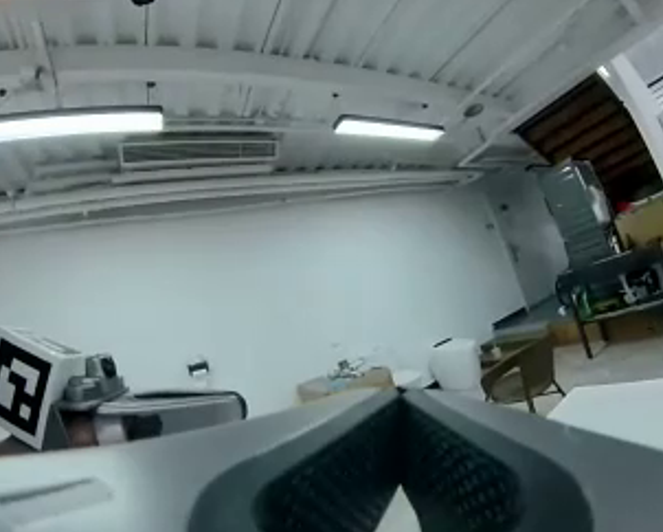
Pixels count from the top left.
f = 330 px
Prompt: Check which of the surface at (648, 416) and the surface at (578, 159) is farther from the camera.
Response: The surface at (578, 159)

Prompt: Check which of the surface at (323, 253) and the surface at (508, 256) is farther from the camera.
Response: The surface at (508, 256)

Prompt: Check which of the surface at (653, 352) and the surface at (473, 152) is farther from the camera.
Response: The surface at (473, 152)

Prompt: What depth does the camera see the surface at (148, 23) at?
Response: Approx. 1.41 m

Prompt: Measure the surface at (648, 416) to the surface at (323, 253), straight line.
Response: Approx. 3.21 m

